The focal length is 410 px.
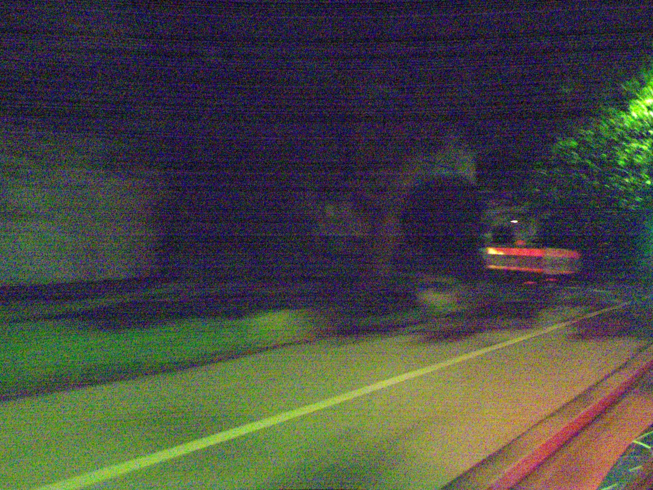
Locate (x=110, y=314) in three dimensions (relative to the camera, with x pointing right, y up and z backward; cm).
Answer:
(-366, -113, -682)

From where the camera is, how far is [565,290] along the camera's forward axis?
36.1 ft

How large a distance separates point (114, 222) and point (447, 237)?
15.1 metres

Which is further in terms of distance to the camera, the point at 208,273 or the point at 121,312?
the point at 208,273

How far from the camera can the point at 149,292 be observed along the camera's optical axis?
9651mm

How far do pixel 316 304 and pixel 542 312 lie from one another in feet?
14.0

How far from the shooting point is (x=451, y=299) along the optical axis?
8.09 m

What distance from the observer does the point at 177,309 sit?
24.5 feet

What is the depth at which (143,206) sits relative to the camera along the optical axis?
12.6 m

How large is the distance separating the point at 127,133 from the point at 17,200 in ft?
21.2

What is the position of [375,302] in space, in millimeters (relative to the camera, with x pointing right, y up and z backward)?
(1011, -1138, -8355)

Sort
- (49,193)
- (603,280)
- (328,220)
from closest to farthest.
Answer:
(49,193) < (603,280) < (328,220)

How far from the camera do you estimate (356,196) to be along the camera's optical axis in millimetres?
10570

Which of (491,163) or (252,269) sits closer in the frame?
(252,269)

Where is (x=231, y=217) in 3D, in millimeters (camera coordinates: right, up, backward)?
(-2604, 741, -11081)

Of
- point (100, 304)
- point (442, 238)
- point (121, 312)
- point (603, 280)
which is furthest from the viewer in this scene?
point (442, 238)

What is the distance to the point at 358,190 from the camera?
10.7 metres

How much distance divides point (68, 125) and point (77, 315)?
292 cm

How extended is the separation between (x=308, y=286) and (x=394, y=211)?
12660 mm

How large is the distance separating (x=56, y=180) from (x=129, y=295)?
4490mm

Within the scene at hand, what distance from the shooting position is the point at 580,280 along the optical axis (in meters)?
13.5

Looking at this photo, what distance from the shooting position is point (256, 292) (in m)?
9.80

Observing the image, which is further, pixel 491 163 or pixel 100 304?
pixel 491 163
